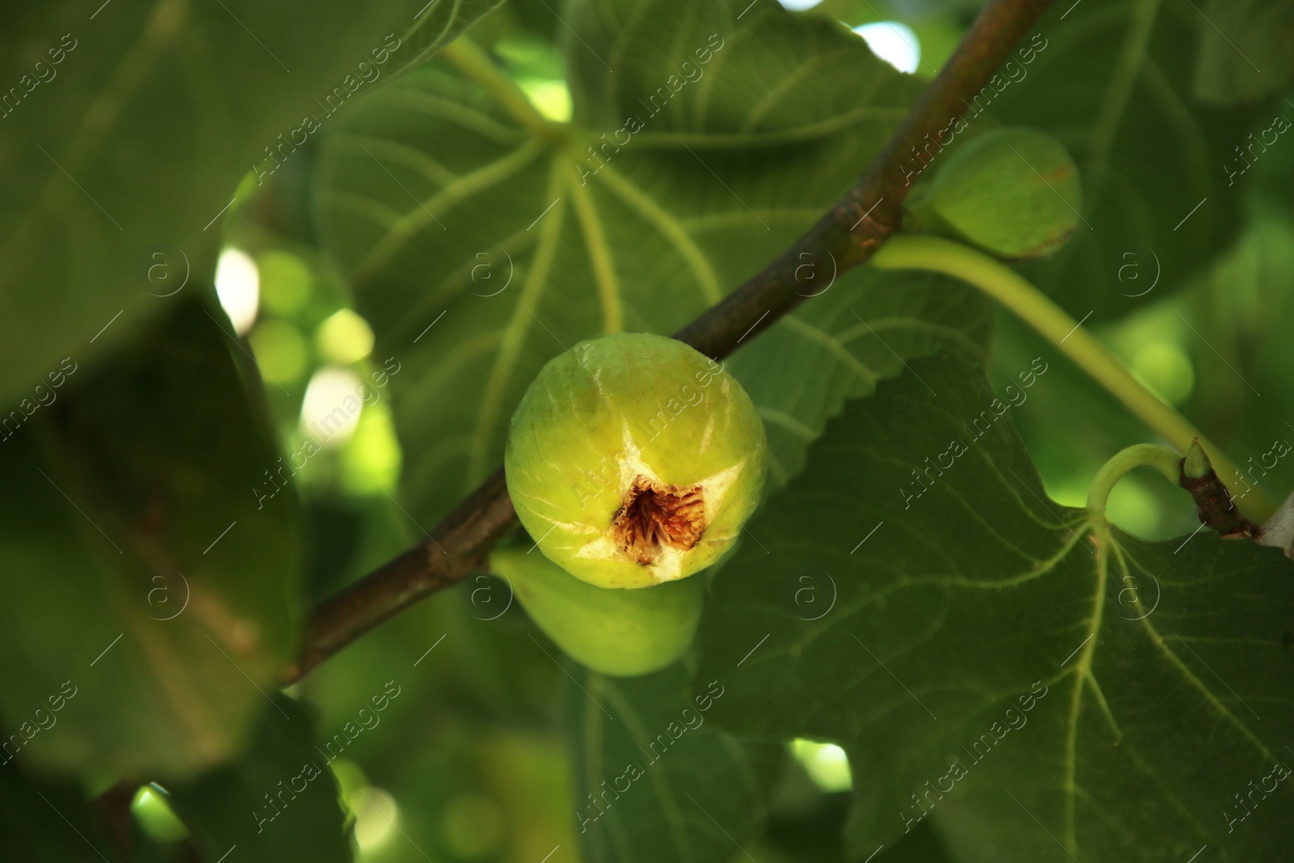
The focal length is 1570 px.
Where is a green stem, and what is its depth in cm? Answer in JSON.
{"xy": [1065, 343], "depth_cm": 27.8}
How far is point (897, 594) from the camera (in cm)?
26.6
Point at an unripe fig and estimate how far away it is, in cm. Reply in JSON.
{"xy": [636, 459], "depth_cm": 24.1}
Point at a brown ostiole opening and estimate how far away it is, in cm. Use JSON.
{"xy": [657, 519], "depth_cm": 24.9}
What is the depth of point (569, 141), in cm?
35.1
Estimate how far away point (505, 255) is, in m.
0.357
